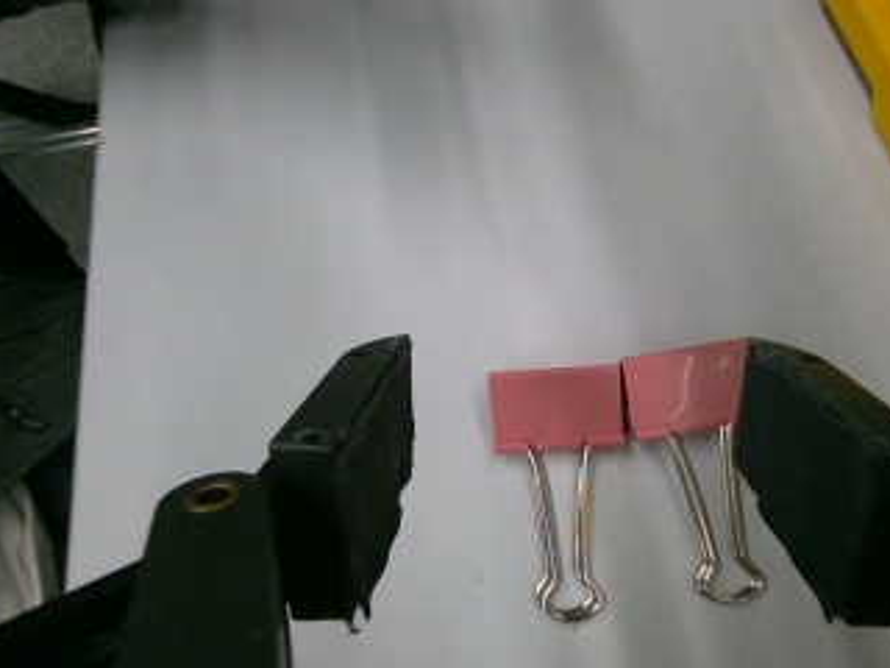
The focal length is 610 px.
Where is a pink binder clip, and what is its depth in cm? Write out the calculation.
Pixel: (554, 404)
Edges: (554, 371), (570, 621)
Size in the image = sqrt((570 - 554)^2 + (621 - 371)^2) = 251 px
True size: about 7.5 cm
Depth = focal length * true size / size in the image = 610 * 7.5 / 251 = 18.2 cm
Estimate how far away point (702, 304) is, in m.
0.22
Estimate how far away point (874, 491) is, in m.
0.07
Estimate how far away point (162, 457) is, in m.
0.21
